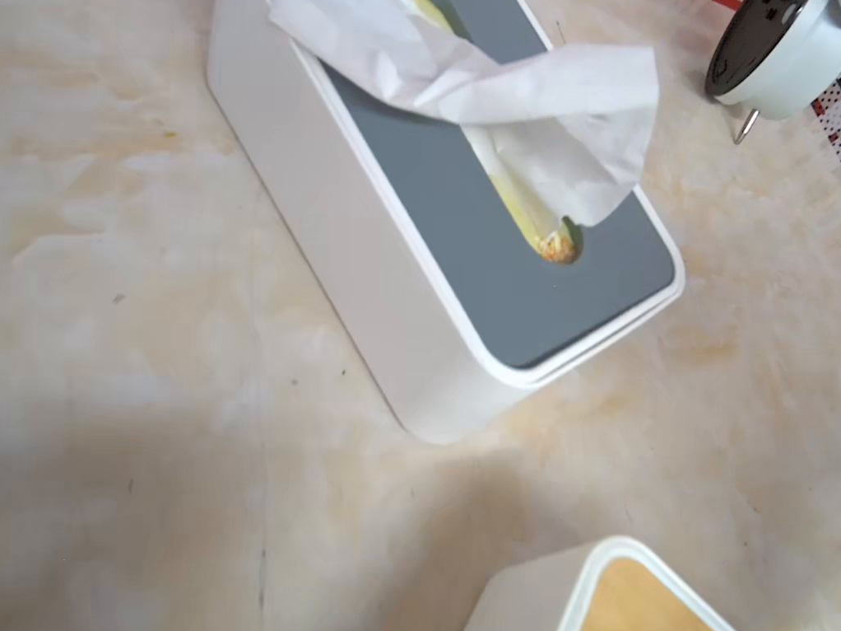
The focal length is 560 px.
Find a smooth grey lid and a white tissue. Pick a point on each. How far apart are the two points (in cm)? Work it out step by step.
Smooth grey lid: pixel (533, 304), depth ~ 18.2 cm
White tissue: pixel (566, 109), depth ~ 15.0 cm
Gap across the image ~ 4.5 cm
Depth gap = 18.2 - 15.0 = 3.2 cm
Straight-line distance = sqrt(gap across the image**2 + depth gap**2) = sqrt(4.5**2 + 3.2**2) = 5.5 cm
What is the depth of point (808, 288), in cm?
42.3
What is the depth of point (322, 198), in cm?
18.7
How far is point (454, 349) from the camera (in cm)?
16.7
